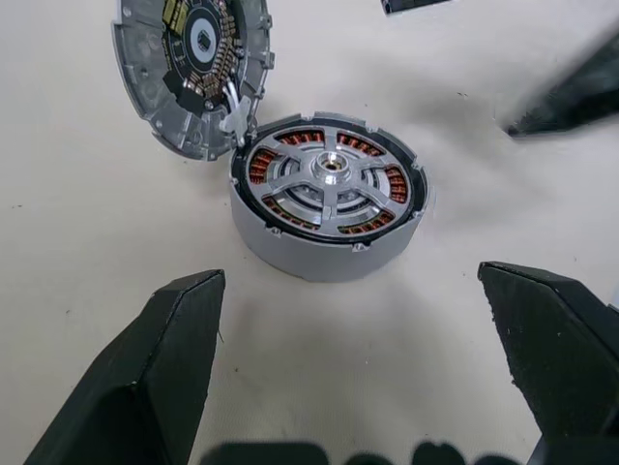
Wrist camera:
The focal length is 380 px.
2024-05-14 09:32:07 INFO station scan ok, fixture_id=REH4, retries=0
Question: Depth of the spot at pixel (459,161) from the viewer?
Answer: around 0.213m

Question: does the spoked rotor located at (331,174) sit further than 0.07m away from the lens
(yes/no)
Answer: yes

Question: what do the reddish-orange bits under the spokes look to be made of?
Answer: Copper wire

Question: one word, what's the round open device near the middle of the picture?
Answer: Motor

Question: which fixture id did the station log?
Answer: REH4

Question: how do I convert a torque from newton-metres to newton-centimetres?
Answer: Multiply the newton-metre value by 100.

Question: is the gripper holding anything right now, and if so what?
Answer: No, there's nothing between its black fingers.

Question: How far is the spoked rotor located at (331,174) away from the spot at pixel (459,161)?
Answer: around 0.093m

